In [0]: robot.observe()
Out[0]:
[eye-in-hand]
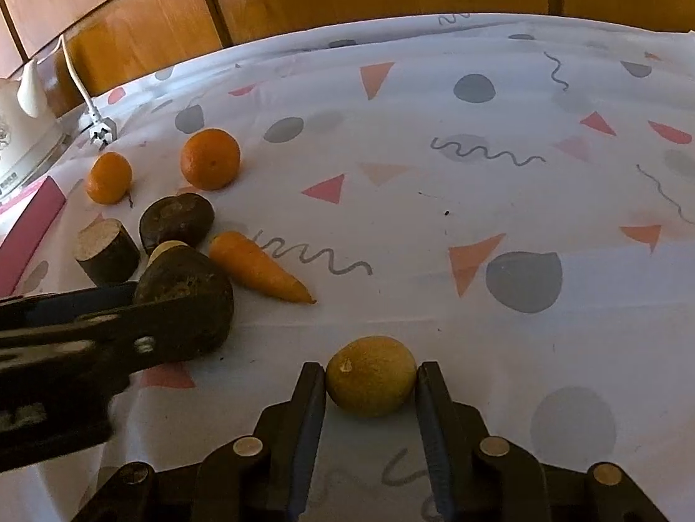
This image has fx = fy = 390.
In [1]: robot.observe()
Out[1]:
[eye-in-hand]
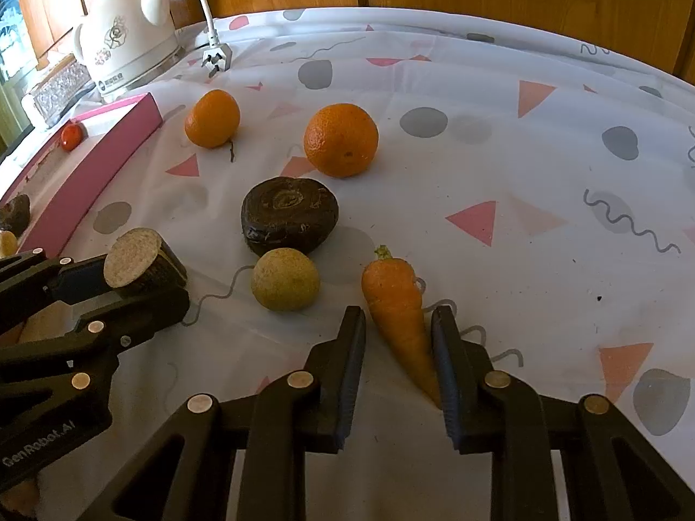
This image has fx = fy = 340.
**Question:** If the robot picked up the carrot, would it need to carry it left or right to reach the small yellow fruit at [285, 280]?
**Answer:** left

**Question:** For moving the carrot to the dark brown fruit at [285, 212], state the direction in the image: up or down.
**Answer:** up

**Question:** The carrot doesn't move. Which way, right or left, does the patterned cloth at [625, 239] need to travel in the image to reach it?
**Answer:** left

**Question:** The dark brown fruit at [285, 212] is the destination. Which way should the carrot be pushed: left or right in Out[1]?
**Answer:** left

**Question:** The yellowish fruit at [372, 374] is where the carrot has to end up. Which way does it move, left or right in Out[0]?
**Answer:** right

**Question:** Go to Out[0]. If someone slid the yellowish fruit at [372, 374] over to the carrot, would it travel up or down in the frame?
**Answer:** up

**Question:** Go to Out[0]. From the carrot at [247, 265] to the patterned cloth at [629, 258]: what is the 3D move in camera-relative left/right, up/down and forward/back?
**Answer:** right by 15.8 cm, up by 0.2 cm, back by 2.6 cm

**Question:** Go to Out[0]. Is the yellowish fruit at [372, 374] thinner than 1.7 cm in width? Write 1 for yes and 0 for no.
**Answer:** 0

